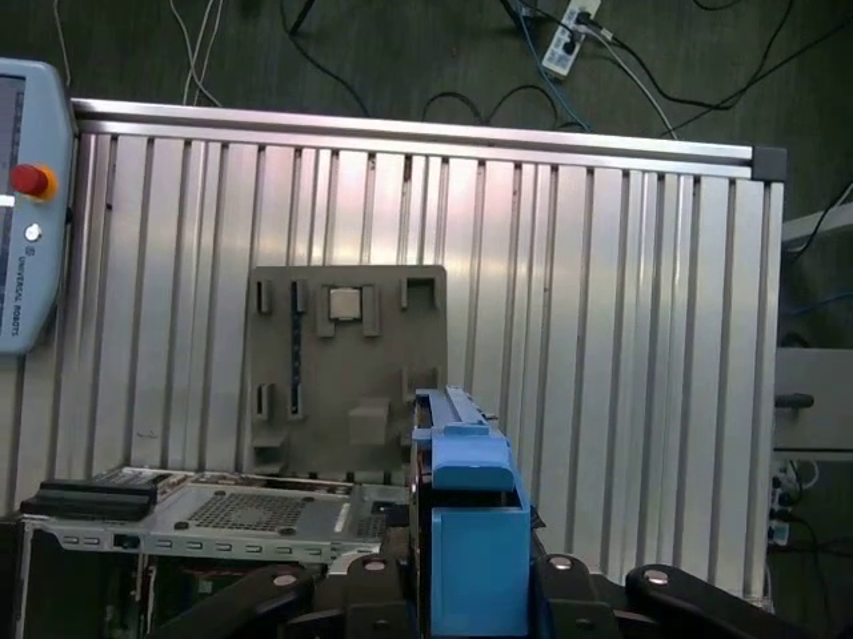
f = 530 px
What's the range from the camera to the grey fixture plate? In millimetres, please.
560 mm.
the grey fixture plate, width
In millimetres, please.
210 mm.
Let me check the distance from the ribbed bench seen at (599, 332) to the grey fixture plate seen at (347, 358). In millimetres, please.
274 mm.
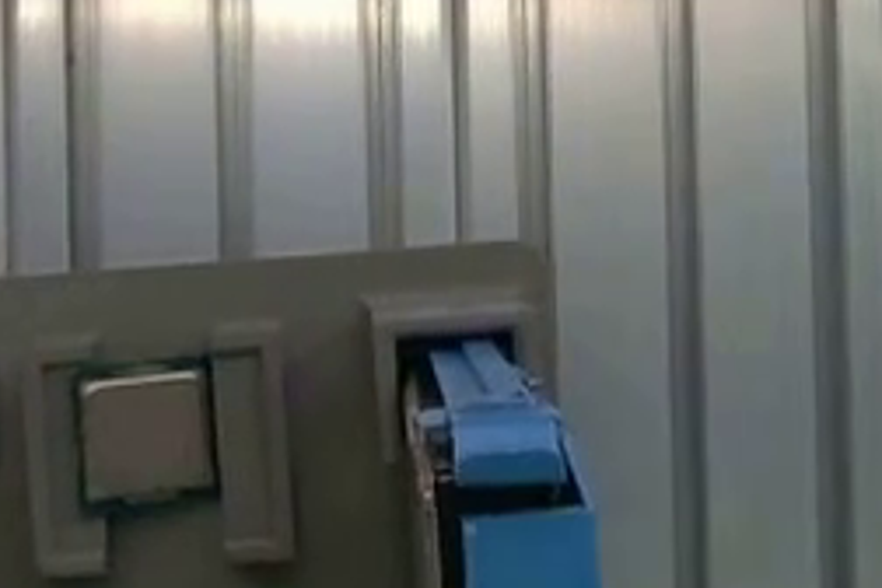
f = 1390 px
What's the range from the camera to the small square processor chip? In millimetres, please.
351 mm.
the small square processor chip, width
In millimetres, please.
31 mm.
